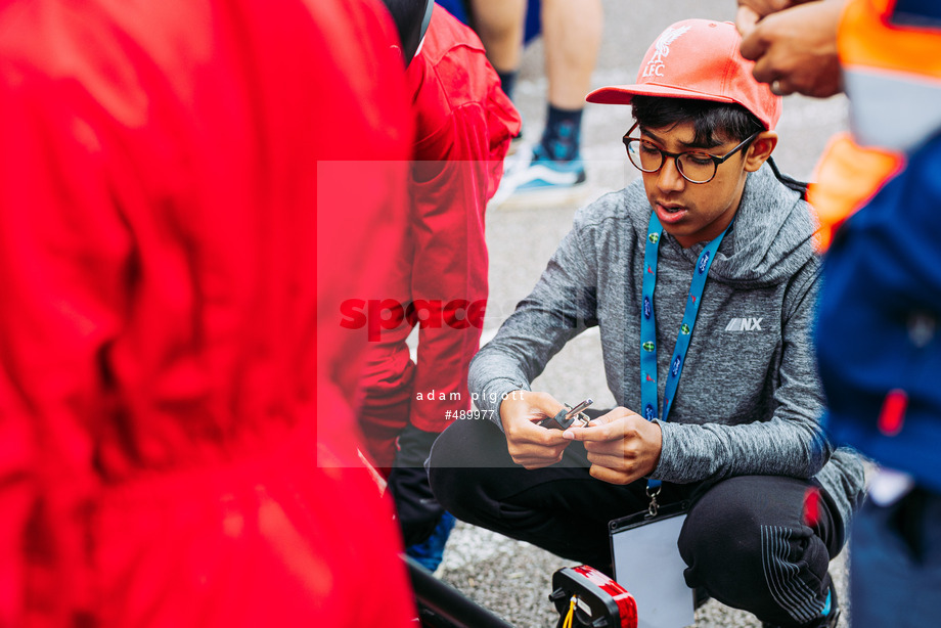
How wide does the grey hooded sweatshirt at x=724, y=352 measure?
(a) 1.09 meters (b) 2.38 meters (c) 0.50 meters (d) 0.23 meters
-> c
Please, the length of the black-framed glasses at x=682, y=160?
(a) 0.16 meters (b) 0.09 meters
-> a
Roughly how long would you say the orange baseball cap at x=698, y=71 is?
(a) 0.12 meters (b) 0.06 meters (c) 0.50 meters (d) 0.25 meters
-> d
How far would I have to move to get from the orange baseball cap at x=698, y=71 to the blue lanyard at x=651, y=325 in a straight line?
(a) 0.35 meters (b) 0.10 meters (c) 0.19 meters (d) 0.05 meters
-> a
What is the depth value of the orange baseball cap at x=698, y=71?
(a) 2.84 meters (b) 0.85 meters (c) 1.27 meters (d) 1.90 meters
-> d
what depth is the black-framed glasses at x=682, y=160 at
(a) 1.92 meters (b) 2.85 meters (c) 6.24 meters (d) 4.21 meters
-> a
